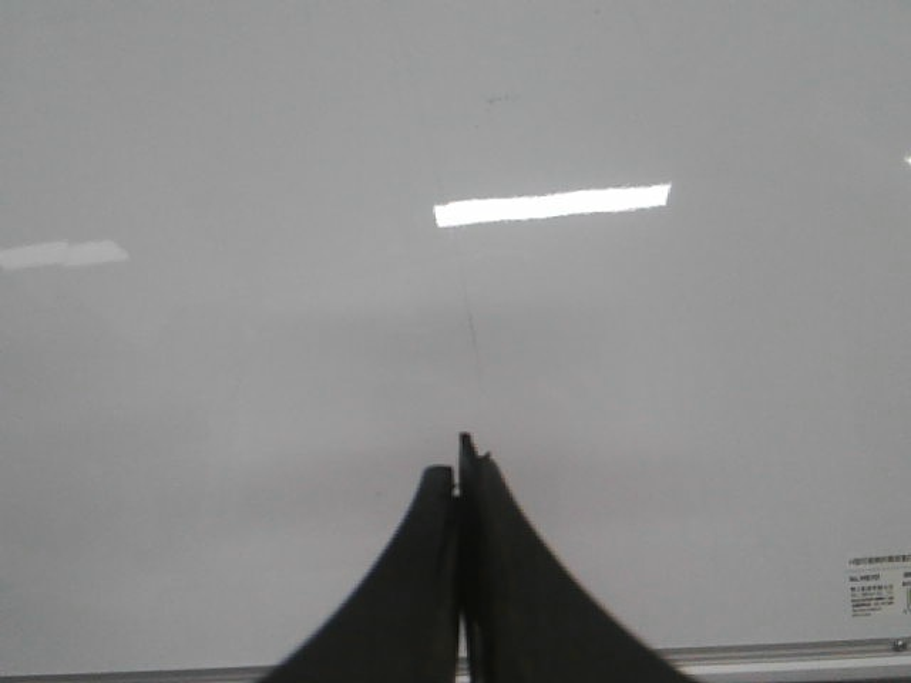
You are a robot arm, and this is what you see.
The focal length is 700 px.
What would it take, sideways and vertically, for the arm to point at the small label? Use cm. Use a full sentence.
Aiming the tool tip at the small label without moving forward requires 18.1 centimeters right and 14.1 centimeters down.
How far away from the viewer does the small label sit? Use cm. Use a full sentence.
The small label has a depth from the camera of 30.5 centimeters.
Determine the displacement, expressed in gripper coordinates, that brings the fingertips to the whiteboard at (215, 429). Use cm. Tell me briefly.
You'd move 11.0 centimeters left, 8.4 centimeters down and 18.2 centimeters forward.
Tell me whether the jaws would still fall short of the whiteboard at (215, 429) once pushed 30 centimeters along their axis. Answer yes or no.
No
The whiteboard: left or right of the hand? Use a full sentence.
From the hand's current position, the whiteboard is to the left.
